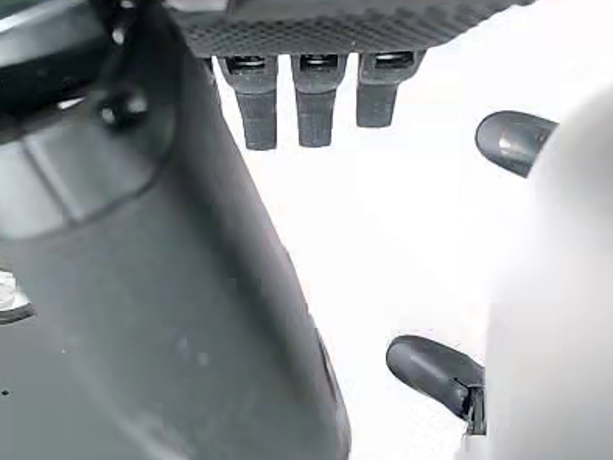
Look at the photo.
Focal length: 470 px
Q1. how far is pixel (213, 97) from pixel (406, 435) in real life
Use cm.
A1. In the real scene, pixel (406, 435) and pixel (213, 97) are separated by 68.0 centimetres, point to point.

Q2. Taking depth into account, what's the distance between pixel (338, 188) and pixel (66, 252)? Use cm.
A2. The distance from pixel (338, 188) to pixel (66, 252) is 57.1 centimetres.

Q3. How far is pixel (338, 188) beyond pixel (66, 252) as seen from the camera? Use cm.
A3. Along the optical axis, pixel (338, 188) is offset behind pixel (66, 252) by 56.3 centimetres.

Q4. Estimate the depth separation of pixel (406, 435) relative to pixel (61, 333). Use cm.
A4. From the camera, pixel (406, 435) is more distant than pixel (61, 333) by 59.4 centimetres.

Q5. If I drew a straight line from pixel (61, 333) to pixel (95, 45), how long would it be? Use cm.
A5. The distance from pixel (61, 333) to pixel (95, 45) is 4.5 centimetres.

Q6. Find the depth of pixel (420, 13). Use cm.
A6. Seen from the camera, pixel (420, 13) lies at a depth of 6.6 centimetres.

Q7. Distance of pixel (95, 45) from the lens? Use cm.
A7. The distance from the camera to pixel (95, 45) comes out to 5.4 centimetres.

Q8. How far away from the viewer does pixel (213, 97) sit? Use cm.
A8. In this image, the depth of pixel (213, 97) is roughly 6.9 centimetres.

